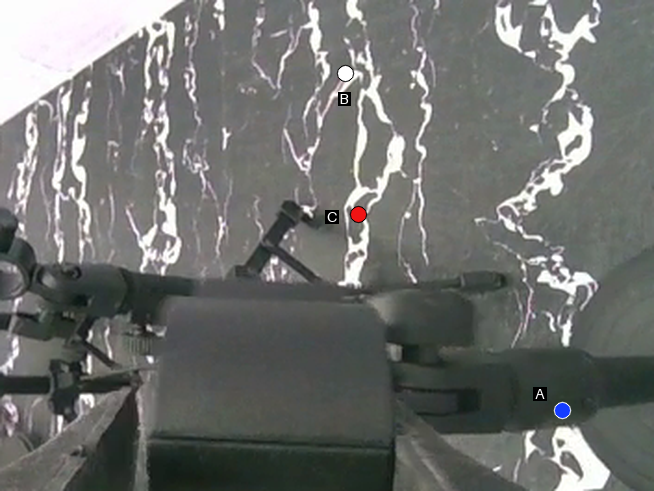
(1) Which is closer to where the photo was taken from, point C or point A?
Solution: Point A.
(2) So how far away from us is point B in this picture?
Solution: Approx. 47.0 centimeters.
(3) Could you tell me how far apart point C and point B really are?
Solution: Approx. 9.2 centimeters.
